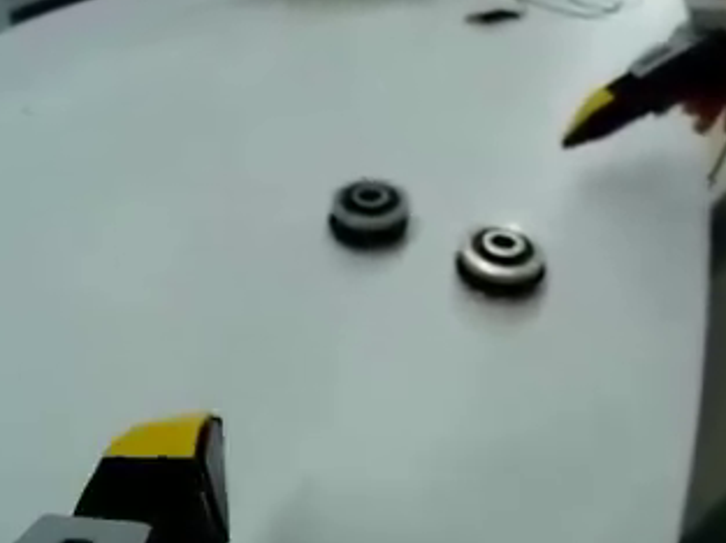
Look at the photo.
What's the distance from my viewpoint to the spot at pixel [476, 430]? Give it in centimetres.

17.8 centimetres

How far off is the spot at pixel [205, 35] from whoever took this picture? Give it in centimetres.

57.1 centimetres

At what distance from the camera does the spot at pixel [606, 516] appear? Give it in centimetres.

14.5 centimetres

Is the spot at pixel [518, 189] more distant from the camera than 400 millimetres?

no

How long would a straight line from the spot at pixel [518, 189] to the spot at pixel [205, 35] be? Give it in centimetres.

48.1 centimetres

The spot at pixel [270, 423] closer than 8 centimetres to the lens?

no

